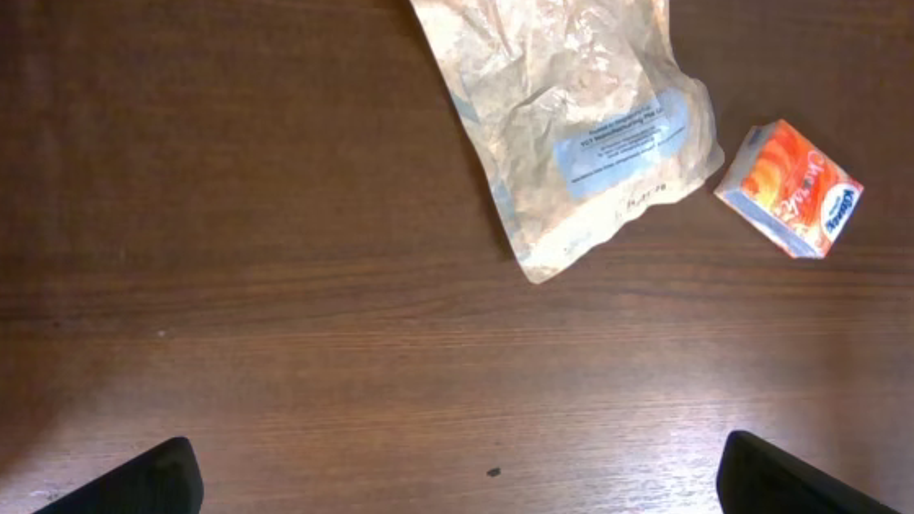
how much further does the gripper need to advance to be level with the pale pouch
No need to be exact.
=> 22 centimetres.
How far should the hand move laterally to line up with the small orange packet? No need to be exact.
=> Right 19 centimetres.
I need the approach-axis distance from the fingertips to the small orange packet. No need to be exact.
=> 23 centimetres.
